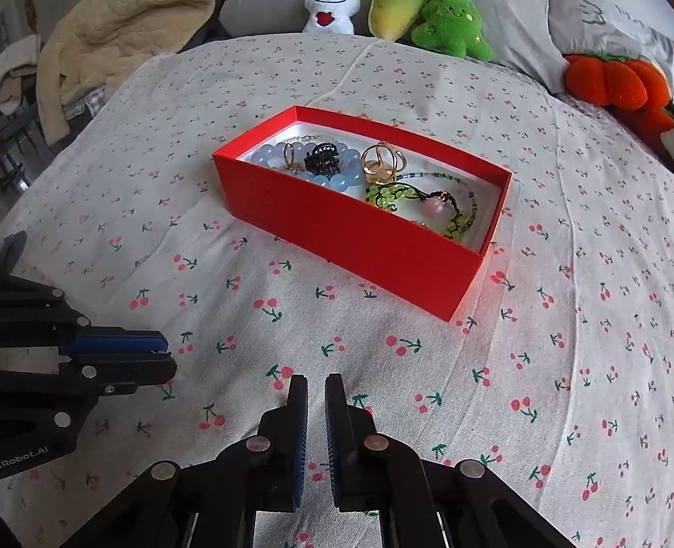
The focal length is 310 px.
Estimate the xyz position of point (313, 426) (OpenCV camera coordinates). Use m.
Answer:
(-0.010, 0.073, 0.135)

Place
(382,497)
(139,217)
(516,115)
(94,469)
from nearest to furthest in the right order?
(382,497)
(94,469)
(139,217)
(516,115)

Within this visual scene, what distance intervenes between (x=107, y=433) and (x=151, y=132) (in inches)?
14.26

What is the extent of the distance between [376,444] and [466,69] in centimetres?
48.4

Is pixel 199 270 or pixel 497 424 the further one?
pixel 199 270

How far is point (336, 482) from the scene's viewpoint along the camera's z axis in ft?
0.23

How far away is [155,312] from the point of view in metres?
0.17

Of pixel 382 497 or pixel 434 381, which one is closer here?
pixel 382 497

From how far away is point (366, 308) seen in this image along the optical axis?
17.3 centimetres

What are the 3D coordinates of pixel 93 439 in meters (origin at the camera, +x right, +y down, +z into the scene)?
(-0.136, 0.089, 0.113)

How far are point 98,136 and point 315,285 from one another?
1.633ft

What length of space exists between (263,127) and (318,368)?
179 millimetres

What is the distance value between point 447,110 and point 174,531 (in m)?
0.41

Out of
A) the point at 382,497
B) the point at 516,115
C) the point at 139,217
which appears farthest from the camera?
the point at 516,115

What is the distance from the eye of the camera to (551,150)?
0.29 metres

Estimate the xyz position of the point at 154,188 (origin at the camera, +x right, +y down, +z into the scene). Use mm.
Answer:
(-165, -83, 241)

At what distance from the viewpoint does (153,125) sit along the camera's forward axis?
34.1 centimetres

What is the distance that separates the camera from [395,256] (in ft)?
0.52

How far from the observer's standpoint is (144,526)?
0.04 meters

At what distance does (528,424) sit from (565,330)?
74mm

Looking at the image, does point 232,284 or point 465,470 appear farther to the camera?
point 232,284

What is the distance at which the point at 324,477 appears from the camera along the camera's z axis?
0.12m

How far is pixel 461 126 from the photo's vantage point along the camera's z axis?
12.01 inches
